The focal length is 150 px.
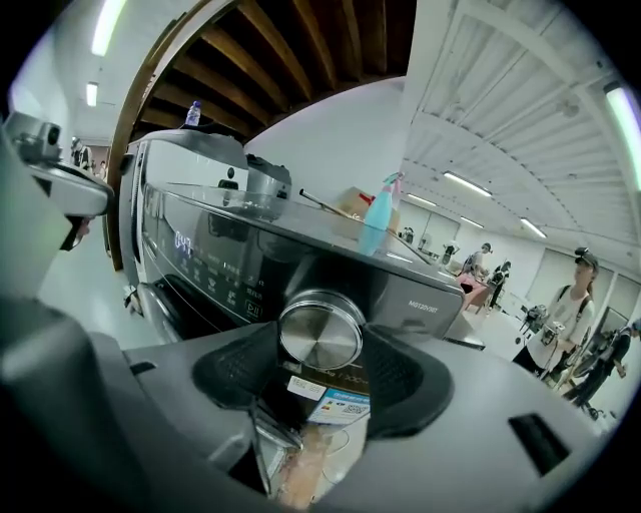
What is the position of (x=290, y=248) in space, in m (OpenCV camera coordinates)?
(-0.022, -0.002, 0.109)

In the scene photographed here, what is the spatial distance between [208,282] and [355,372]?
0.171 metres

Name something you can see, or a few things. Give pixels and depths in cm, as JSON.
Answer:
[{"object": "washing machine", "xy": [205, 249], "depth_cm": 13.0}, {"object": "round metal dial", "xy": [321, 331], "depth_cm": 9.7}]

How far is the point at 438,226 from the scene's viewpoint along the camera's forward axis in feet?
19.597

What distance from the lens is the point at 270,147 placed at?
150.5cm

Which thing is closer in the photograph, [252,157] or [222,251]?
[222,251]

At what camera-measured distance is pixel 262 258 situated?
116mm

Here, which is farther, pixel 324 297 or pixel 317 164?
pixel 317 164

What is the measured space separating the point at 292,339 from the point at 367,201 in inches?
33.37

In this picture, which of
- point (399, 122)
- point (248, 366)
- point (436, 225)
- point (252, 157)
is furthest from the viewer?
point (436, 225)

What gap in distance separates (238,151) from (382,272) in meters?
0.860

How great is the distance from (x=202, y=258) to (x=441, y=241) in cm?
830.4

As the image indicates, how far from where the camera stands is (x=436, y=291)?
0.346 ft

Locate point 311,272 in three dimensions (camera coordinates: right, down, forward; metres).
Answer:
(-0.007, 0.014, 0.109)

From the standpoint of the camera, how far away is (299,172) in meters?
1.542

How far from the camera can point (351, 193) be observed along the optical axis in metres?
1.439

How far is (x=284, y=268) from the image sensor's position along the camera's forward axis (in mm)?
113

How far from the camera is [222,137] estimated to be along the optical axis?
20.11 inches
